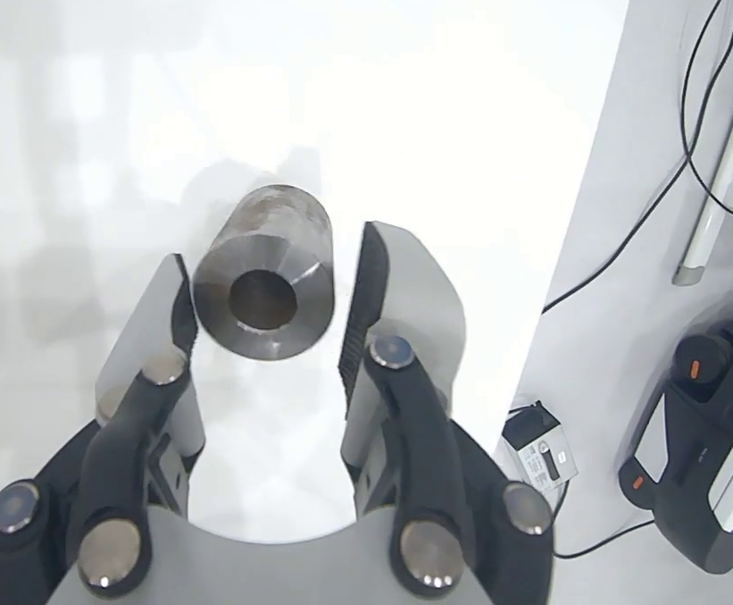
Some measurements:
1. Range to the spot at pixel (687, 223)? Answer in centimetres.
approx. 106.1 cm
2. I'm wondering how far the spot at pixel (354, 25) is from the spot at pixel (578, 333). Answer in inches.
approx. 42.7 in
